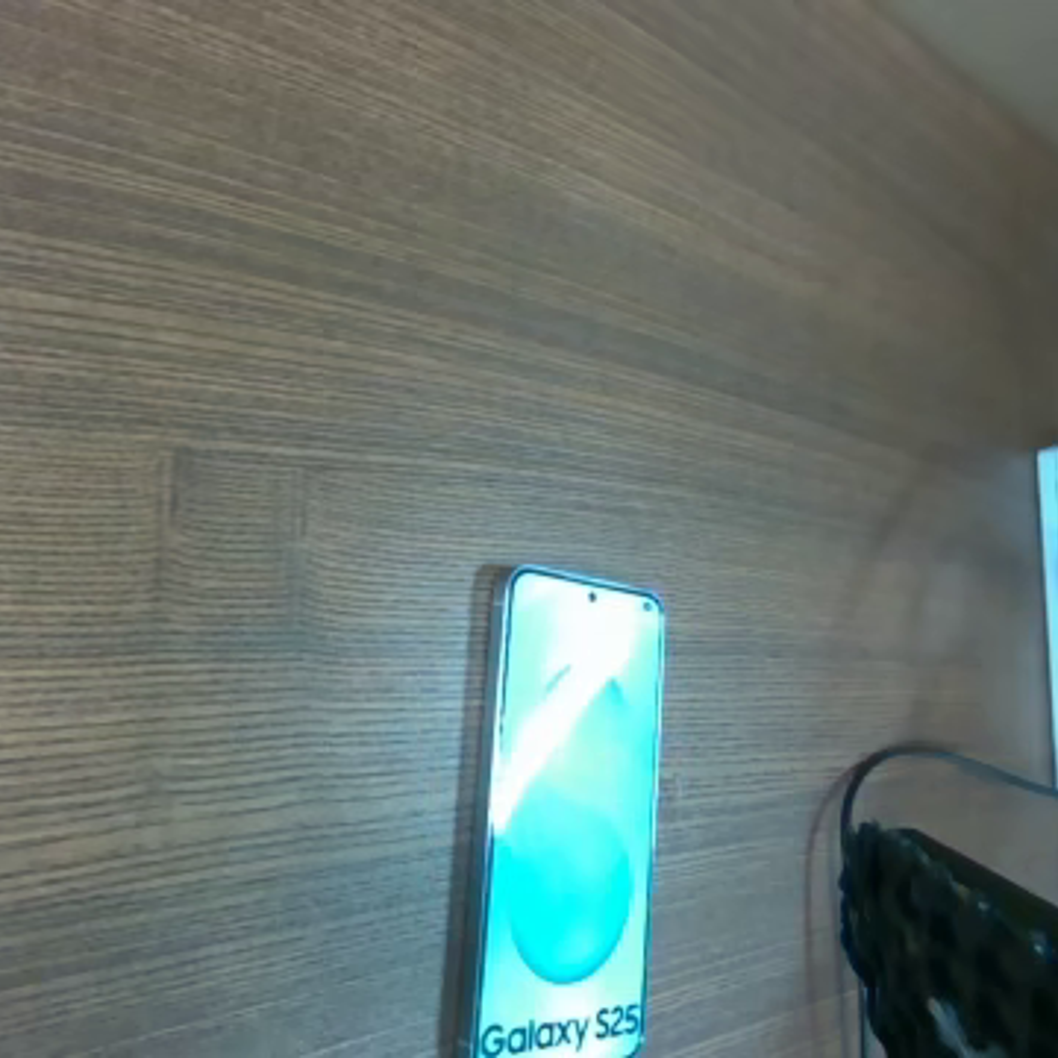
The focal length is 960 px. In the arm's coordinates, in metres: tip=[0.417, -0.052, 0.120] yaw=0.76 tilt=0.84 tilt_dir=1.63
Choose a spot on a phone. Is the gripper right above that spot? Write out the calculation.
Phone: pixel (577, 650)
Going straight down, the gripper lands at: (42, 764)
Offset right in the image ≈ 0.155 m
Offset up in the image ≈ 0.028 m
Image right, in the arm's axes = (cos(yaw), sin(yaw)) = (cos(0.76), sin(0.76)) = (0.725, 0.689)
Image up, in the arm's axes = (-sin(yaw), cos(yaw)) = (-0.689, 0.725)
Move = offset right × image right + offset up × image up = 0.155 × (0.725, 0.689) + 0.028 × (-0.689, 0.725) = (0.093, 0.127) m
Target = tip + move = (0.417, -0.052) + (0.093, 0.127) = (0.510, 0.075) m
Distance to move = √(0.093² + 0.127²) = 0.157 m
Lined up (within 0.02 m)? 0.157 ≥ 0.02, so no
